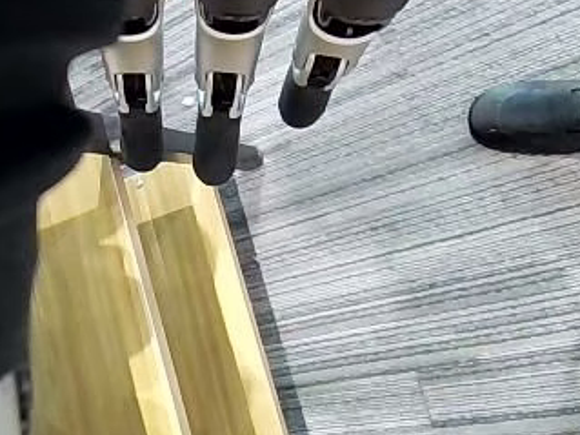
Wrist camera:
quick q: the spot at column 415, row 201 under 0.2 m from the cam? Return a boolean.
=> False
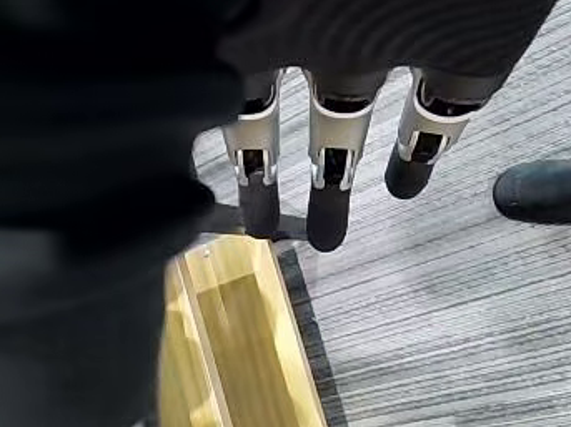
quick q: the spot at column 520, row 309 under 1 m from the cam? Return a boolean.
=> True
